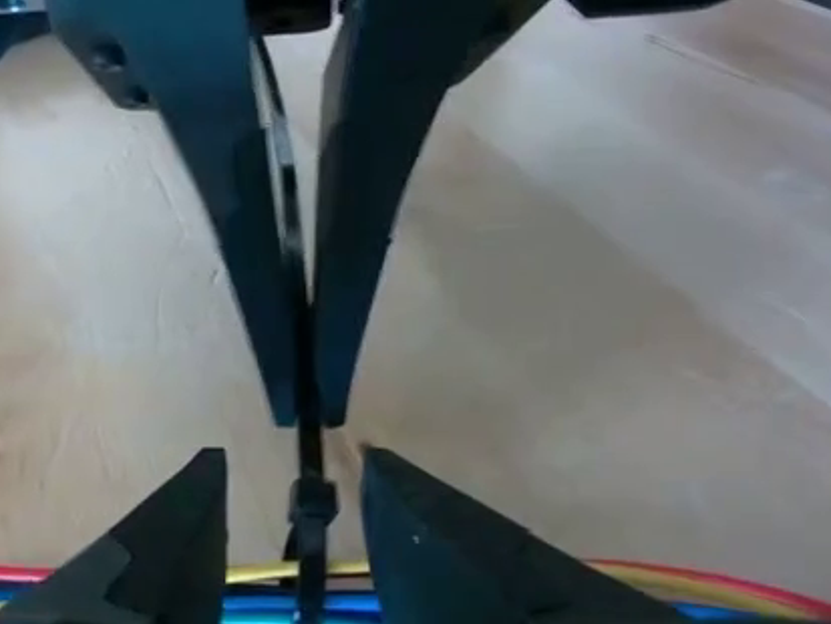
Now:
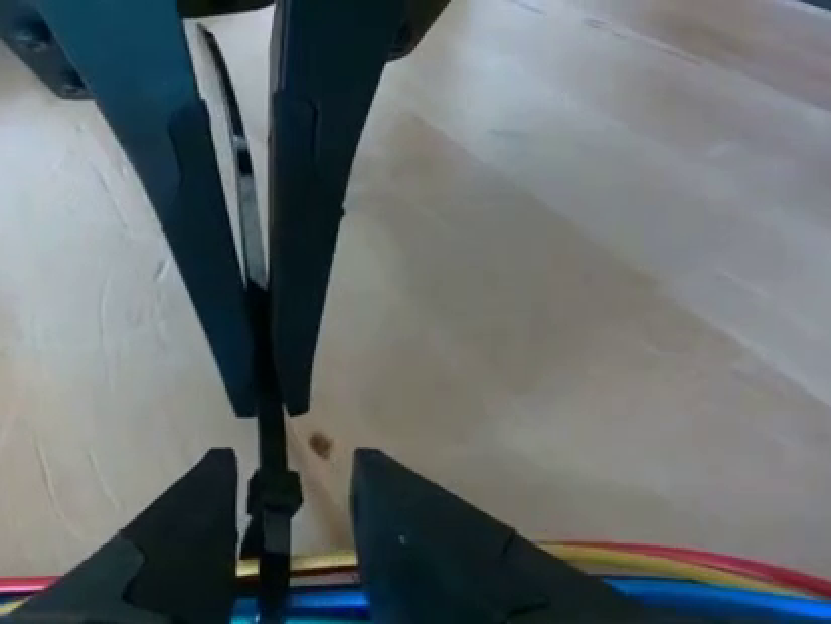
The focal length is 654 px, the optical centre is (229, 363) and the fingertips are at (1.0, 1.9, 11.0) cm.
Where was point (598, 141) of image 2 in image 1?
[651, 163]
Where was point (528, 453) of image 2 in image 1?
[563, 472]
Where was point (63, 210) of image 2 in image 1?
[120, 210]
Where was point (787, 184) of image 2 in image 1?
out of view
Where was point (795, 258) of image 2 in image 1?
out of view
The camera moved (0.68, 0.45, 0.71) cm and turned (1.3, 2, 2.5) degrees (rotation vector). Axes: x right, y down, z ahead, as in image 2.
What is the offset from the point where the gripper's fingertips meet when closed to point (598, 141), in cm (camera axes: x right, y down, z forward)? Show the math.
Match in image 1: (651, 163)
Lens distortion: small
With the camera's turn undone = (651, 163) rotated by (-1.3, -2, -2.5) degrees = (608, 166)
Shift in y = 166 - 141 = 25 px
Pixels from centre = 166 - 363 = -197 px
Depth = (focal length * move down - pixels from centre * move ahead) / shift = (654 * 0.45 - (-197) * 0.71) / 25 = (294.3 - (-139.87)) / 25 = 434.17 / 25 = 17.4 cm
Right of the camera = (x - centre x) * depth / focal length = (598 - 229) * 17.4 / 654 = 9.8 cm
Down from the camera = (y - centre y) * depth / focal length = (141 - 363) * 17.4 / 654 = -5.9 cm
Offset = (right, down, depth) - fingertips = (9.8, -5.9, 17.4) - (1.0, 1.9, 11.0) = (8.8, -7.8, 6.4) cm
If I closed now, would that point be between the fingertips? no
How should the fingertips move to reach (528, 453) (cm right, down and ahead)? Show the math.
Match in image 1: (563, 472)
Lens distortion: small
With the camera's turn undone = (563, 472) rotated by (-1.3, -2, -2.5) degrees = (541, 471)
Shift in y = 471 - 453 = 18 px
Pixels from centre = 471 - 363 = 108 px
Depth = (focal length * move down - pixels from centre * move ahead) / shift = (654 * 0.45 - 108 * 0.71) / 18 = (294.3 - 76.68) / 18 = 217.62 / 18 = 12.1 cm
Right of the camera = (x - centre x) * depth / focal length = (528 - 229) * 12.1 / 654 = 5.5 cm
Down from the camera = (y - centre y) * depth / focal length = (453 - 363) * 12.1 / 654 = 1.7 cm
Offset = (right, down, depth) - fingertips = (5.5, 1.7, 12.1) - (1.0, 1.9, 11.0) = (4.5, -0.2, 1.1) cm
If I closed now, would that point be between the fingertips? maybe
